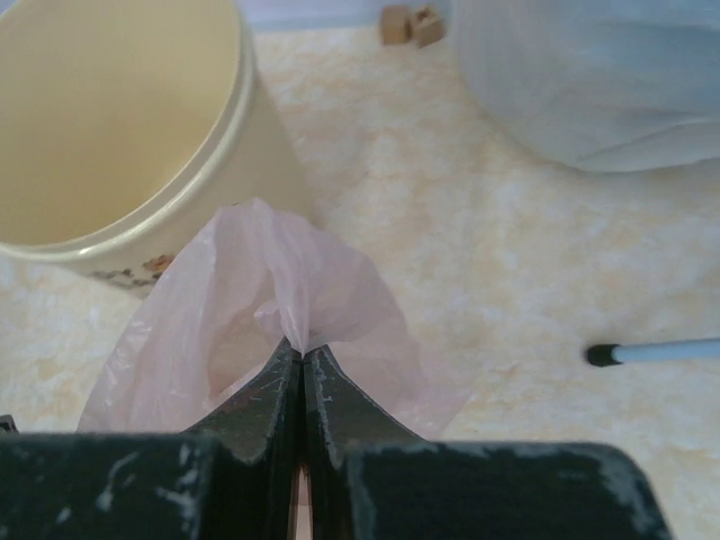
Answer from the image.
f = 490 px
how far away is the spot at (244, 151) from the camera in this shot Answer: Approximately 31.2 cm.
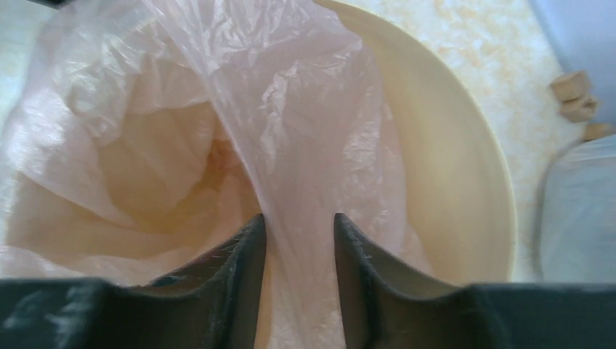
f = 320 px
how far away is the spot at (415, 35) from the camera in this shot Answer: Approximately 41.2 cm.
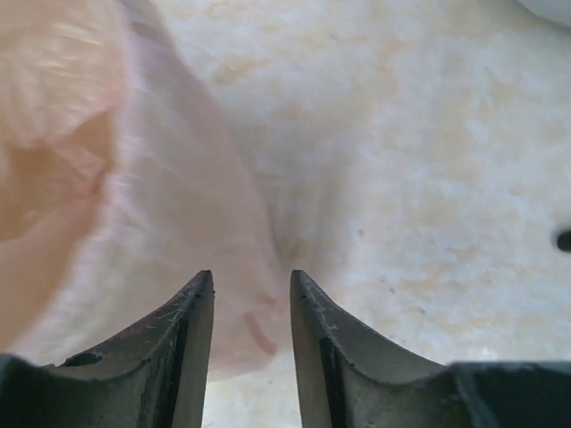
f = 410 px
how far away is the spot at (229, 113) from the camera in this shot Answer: Approximately 43.0 cm.
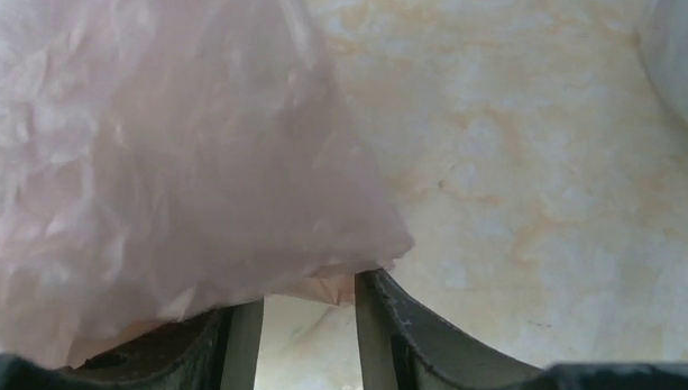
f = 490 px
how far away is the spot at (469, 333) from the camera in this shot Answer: Approximately 28.9 cm.
